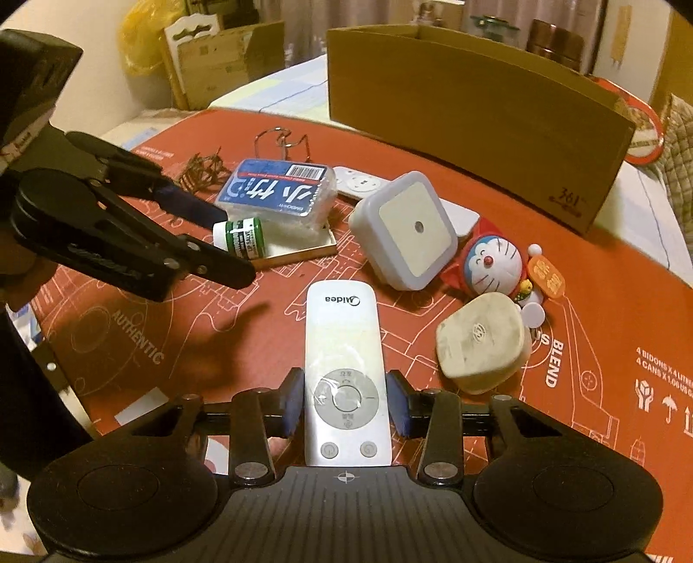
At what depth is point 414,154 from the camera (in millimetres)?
326

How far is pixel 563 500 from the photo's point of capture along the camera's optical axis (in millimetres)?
40

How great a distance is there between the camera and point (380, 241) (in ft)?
0.593

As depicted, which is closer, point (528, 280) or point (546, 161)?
point (528, 280)

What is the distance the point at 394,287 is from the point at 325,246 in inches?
2.36

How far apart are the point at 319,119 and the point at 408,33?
207mm

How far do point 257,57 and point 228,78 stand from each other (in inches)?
5.48

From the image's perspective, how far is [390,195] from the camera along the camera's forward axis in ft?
0.605

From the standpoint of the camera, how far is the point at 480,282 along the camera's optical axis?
0.592 feet

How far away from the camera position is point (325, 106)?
41.1 cm

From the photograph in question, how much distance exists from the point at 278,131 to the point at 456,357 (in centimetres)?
34.8

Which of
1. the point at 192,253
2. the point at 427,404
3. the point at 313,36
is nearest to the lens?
the point at 427,404

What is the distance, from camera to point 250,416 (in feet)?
0.261

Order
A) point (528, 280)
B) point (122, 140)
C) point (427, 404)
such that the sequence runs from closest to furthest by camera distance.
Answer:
point (427, 404), point (528, 280), point (122, 140)

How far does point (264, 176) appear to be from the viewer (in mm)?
227

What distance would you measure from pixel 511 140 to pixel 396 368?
23.1cm

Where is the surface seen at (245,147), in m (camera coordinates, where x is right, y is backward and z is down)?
(-0.121, -0.342, -0.182)

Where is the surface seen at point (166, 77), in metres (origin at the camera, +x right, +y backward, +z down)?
(-0.862, -1.093, -1.061)

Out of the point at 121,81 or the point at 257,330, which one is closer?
the point at 257,330

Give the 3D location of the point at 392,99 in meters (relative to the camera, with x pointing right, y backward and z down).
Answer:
(0.048, -0.296, -0.214)

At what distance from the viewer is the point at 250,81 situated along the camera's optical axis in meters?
0.981

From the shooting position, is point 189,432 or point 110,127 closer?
point 189,432

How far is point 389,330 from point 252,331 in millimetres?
84
